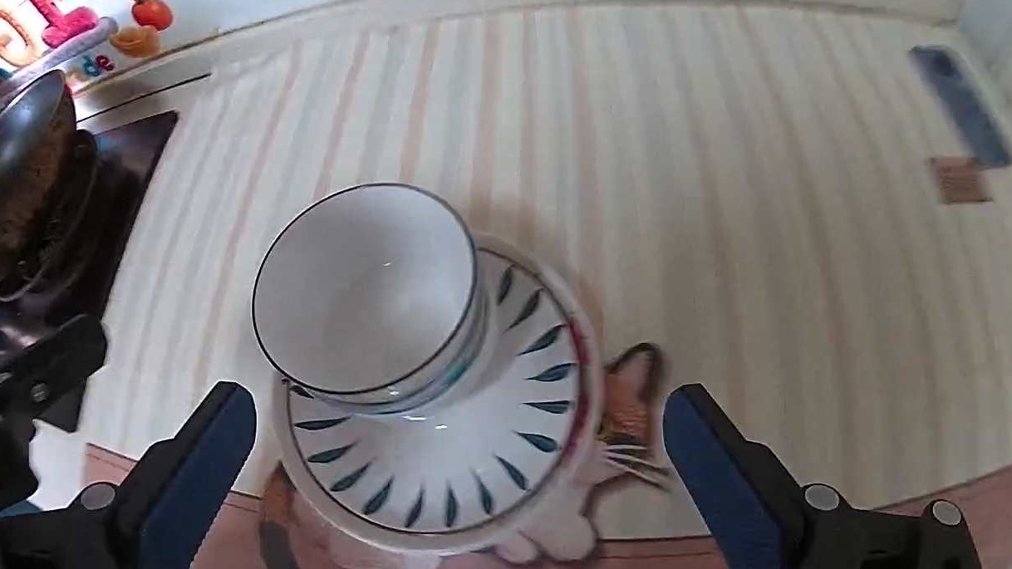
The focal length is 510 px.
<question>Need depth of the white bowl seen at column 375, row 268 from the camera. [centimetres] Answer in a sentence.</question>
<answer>The white bowl seen at column 375, row 268 lies at roughly 26.1cm from the camera.</answer>
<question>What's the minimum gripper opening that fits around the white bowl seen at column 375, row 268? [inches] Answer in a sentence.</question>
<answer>The width of the white bowl seen at column 375, row 268 is 4.2in.</answer>
